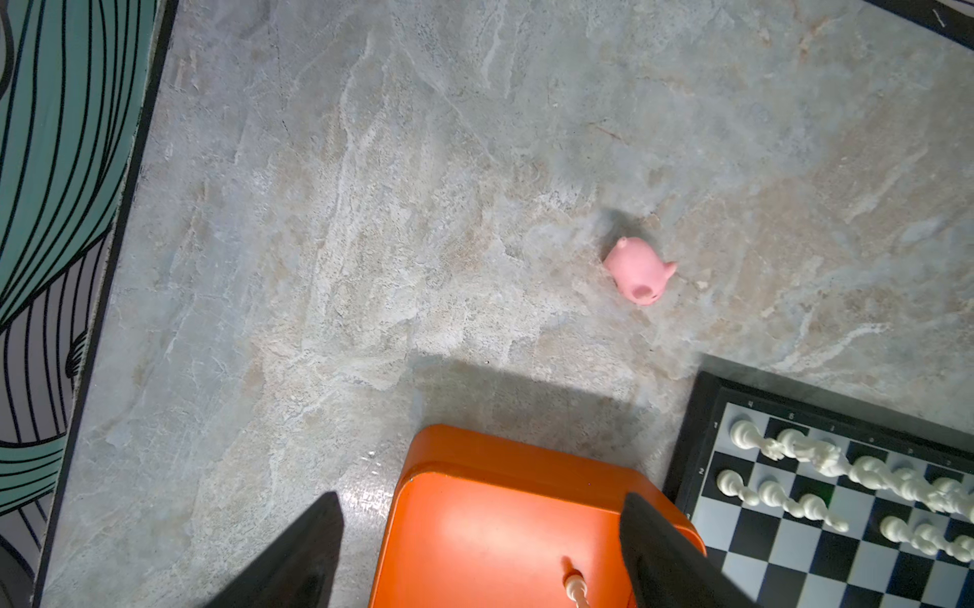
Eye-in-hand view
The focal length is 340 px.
### Seen through the front of a slide of this image, which side holds the white pawn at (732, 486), right or left?
(a) right
(b) left
a

### Sideways bump of the white pawn with the gripper: trailing edge is right or left, camera view?
(a) left
(b) right
a

